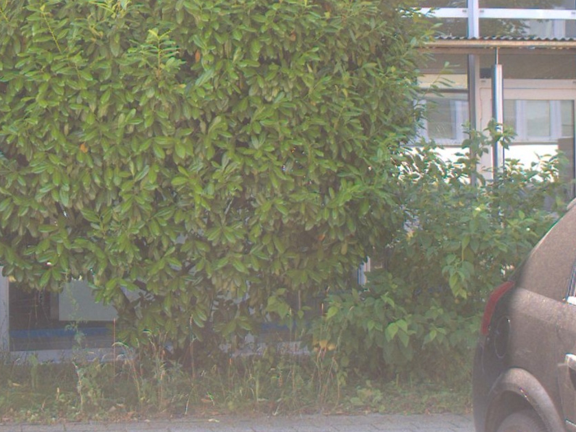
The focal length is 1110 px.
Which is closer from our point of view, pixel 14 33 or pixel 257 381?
pixel 14 33

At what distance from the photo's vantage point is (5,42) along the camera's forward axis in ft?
21.4

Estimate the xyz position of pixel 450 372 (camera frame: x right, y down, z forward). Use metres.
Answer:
(1.16, 1.07, 8.17)

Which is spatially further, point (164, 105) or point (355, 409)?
point (355, 409)

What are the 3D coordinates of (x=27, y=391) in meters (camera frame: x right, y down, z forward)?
(-1.64, 1.06, 6.94)

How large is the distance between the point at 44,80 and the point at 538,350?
341 centimetres

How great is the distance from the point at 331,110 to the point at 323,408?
5.72 feet

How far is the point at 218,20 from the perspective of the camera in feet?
21.0

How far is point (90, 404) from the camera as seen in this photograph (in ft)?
22.0

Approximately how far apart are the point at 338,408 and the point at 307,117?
5.62 ft

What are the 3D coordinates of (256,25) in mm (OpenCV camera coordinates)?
(-186, -1079, 6566)

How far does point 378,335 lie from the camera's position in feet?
23.3

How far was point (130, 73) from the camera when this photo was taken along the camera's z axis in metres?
6.36

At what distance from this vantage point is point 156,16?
6.60 meters

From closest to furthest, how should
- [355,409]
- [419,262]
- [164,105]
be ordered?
[164,105] → [355,409] → [419,262]

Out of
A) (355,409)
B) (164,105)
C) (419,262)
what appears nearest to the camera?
(164,105)

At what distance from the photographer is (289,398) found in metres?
6.95

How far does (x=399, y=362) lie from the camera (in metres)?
7.21

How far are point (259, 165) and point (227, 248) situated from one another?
647 mm

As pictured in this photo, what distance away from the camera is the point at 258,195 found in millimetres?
6944

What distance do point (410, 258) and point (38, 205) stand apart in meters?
2.75

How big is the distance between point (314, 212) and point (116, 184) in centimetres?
127

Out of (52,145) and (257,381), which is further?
(257,381)
